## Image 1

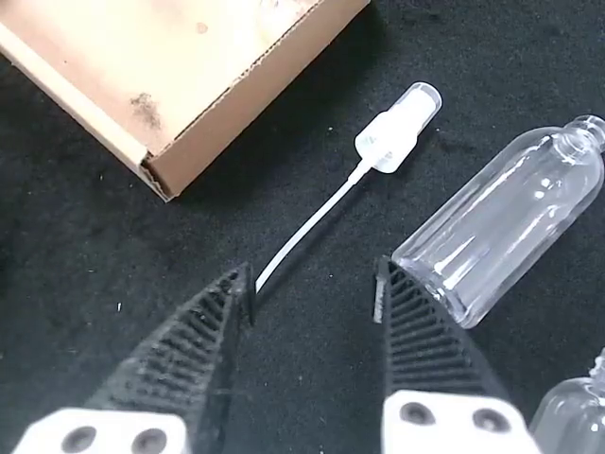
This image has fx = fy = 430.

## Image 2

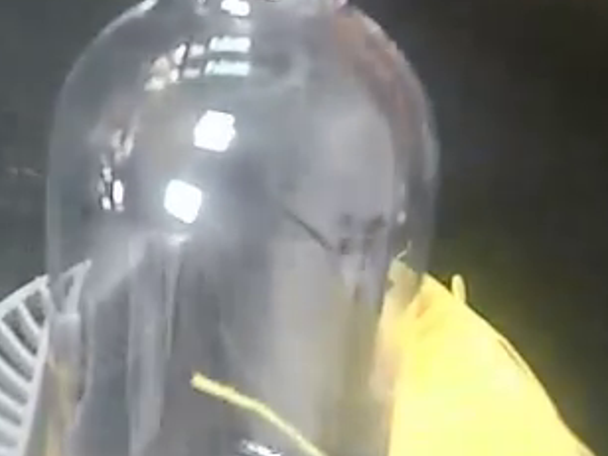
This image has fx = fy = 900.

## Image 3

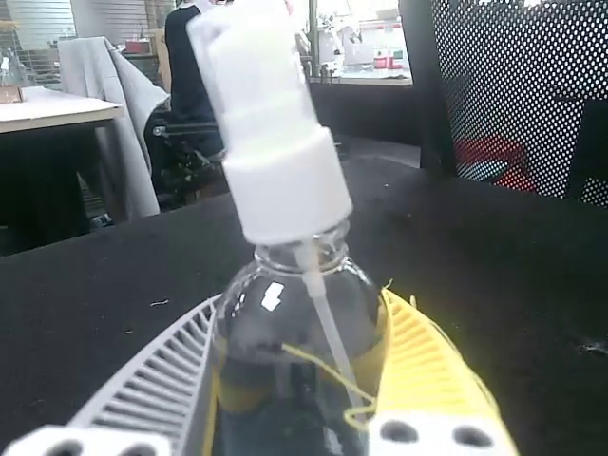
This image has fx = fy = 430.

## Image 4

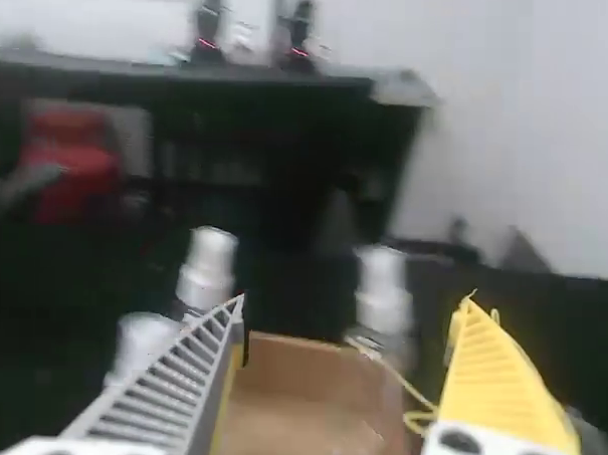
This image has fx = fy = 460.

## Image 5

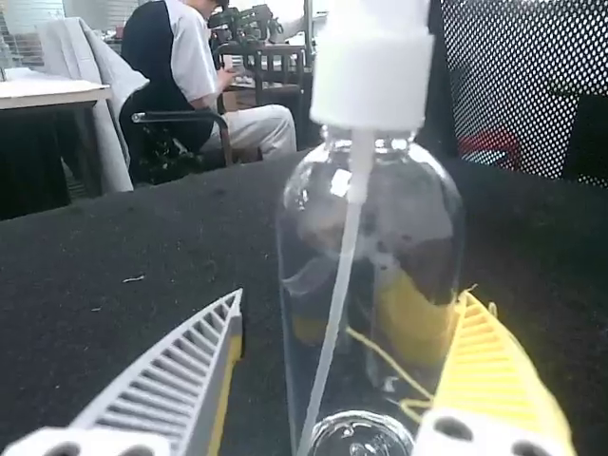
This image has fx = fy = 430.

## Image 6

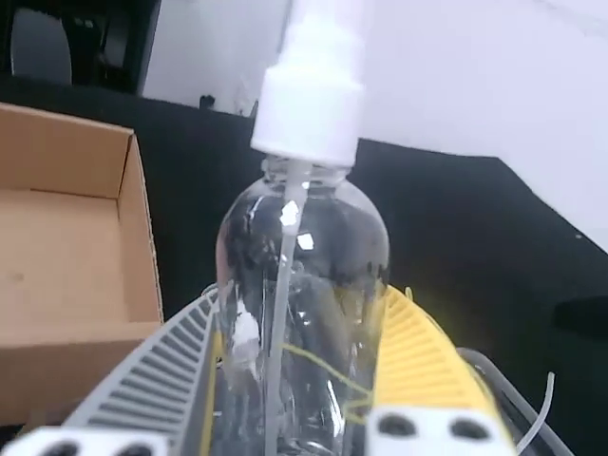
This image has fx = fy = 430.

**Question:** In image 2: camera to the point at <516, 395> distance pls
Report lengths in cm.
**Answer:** approx. 10.3 cm

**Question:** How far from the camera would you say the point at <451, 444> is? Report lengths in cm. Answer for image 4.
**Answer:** approx. 7.5 cm

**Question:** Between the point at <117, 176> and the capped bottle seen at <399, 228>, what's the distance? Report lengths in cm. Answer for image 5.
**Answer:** approx. 112.7 cm

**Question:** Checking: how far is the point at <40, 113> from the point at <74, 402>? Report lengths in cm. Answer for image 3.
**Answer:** approx. 115.4 cm

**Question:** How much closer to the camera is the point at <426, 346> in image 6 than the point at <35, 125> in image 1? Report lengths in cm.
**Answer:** 10.4 cm

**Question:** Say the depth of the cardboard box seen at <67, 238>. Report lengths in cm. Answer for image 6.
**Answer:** approx. 26.3 cm

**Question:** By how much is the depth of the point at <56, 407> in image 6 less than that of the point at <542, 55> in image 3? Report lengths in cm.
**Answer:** 17.8 cm

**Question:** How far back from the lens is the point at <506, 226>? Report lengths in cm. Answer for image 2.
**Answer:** approx. 16.5 cm

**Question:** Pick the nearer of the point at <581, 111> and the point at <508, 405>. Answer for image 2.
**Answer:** the point at <508, 405>

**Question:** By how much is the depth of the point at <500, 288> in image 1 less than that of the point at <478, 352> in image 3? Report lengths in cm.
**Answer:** 4.7 cm

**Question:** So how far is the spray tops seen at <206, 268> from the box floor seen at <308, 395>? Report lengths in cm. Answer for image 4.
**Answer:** approx. 12.2 cm

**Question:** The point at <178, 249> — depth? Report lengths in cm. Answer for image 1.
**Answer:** approx. 19.0 cm

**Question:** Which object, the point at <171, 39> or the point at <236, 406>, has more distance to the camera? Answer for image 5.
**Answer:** the point at <171, 39>

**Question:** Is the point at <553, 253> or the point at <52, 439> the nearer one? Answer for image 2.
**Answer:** the point at <52, 439>

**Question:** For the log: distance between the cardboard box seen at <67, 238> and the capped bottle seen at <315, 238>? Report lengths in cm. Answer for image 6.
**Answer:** approx. 22.3 cm

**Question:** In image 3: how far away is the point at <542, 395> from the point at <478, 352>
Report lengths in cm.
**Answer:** approx. 3.4 cm

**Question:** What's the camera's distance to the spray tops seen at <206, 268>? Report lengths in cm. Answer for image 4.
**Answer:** approx. 27.1 cm

